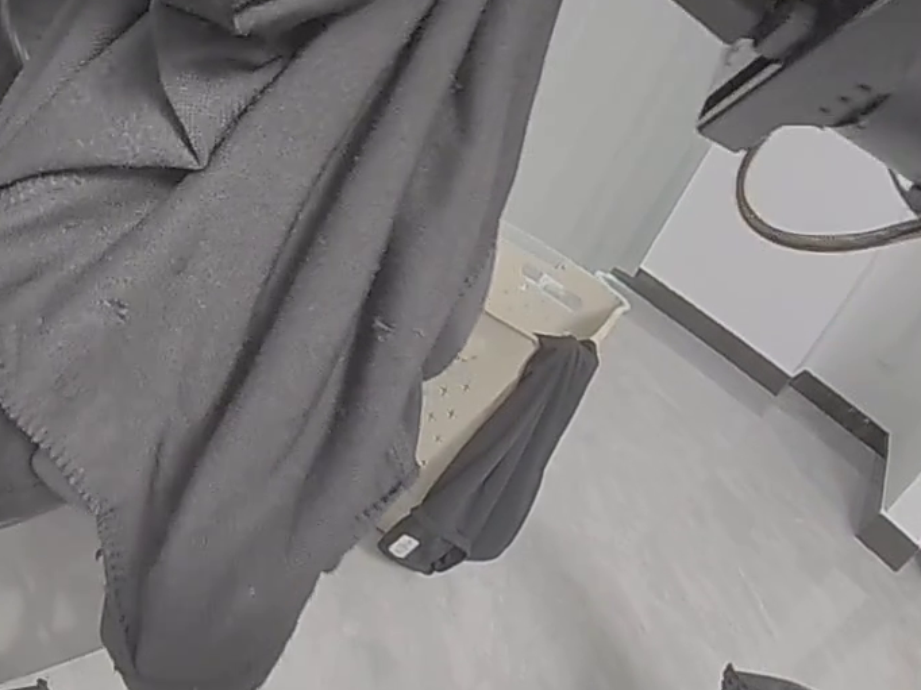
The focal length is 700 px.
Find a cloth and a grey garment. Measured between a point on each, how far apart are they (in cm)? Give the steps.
Cloth: pixel (474, 511), depth ≈ 79.6 cm
Grey garment: pixel (277, 236), depth ≈ 14.3 cm
Difference across the image ≈ 26.2 cm
Depth difference = 79.6 − 14.3 = 65.3 cm
Total distance = √(difference across the image² + depth difference²) = √(26.2² + 65.3²) = 70.4 cm
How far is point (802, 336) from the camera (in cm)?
232.1
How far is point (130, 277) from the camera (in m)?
0.142
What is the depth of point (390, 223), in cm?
14.4
